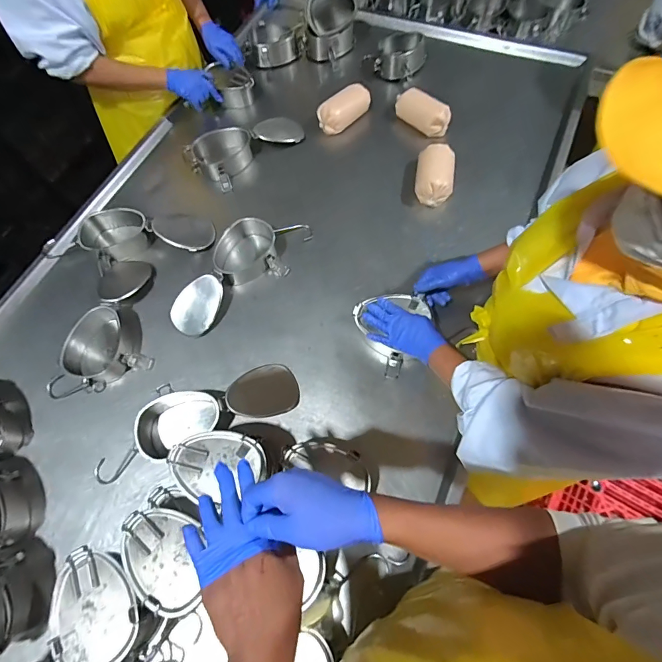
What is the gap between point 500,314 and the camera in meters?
0.565

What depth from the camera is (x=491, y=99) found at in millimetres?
1136

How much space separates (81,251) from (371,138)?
0.850 metres

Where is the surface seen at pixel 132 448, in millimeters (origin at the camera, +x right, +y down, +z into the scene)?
(-404, 238, 789)

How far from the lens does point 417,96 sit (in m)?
1.057

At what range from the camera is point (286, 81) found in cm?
132.6

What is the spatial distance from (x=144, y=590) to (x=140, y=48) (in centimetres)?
122.4

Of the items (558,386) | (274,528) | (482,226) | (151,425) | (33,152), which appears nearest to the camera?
(274,528)

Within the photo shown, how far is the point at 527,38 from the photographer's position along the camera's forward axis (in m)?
1.242

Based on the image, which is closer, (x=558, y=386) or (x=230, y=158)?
(x=558, y=386)

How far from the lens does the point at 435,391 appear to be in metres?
0.807

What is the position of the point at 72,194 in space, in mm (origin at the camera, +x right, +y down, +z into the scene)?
(-1080, -571, 1609)

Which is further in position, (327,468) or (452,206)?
(452,206)

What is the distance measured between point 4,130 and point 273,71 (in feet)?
3.189

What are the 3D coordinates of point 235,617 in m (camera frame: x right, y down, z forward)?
(-0.097, 0.290, 0.397)

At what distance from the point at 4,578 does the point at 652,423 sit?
38.14 inches

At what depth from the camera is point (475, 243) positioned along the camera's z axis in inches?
35.87

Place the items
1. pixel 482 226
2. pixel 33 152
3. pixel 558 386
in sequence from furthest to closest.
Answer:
pixel 33 152
pixel 482 226
pixel 558 386

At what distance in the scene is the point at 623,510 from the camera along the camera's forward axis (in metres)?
1.249

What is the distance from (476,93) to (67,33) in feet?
3.546

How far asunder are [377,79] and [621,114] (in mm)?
1110

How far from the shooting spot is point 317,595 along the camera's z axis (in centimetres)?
62.7

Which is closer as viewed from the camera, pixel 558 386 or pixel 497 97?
pixel 558 386
